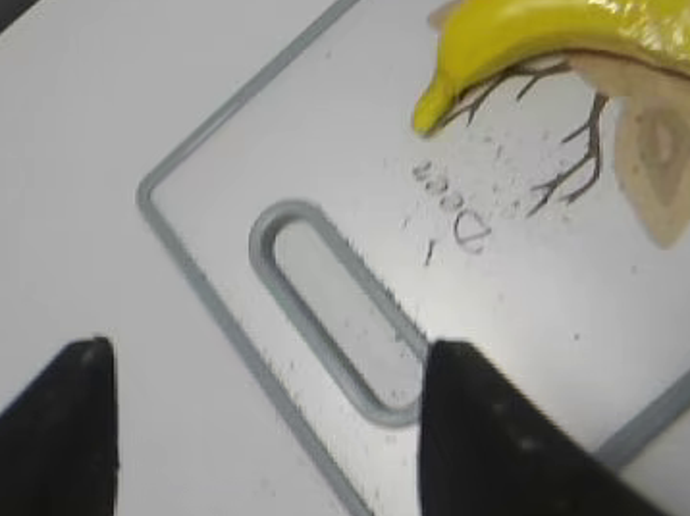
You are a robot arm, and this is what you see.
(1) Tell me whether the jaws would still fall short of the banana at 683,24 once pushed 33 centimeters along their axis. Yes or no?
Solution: no
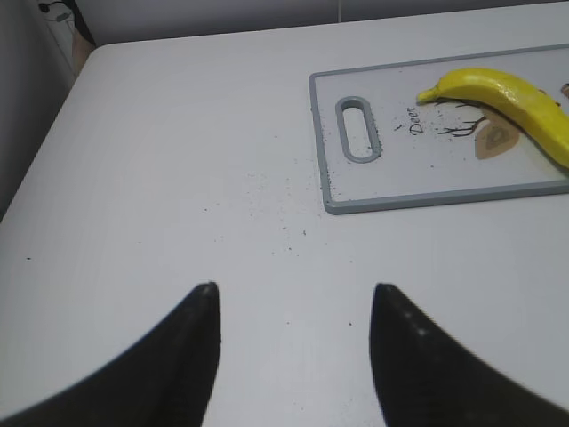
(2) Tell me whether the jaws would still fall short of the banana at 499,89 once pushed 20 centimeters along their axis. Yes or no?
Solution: yes
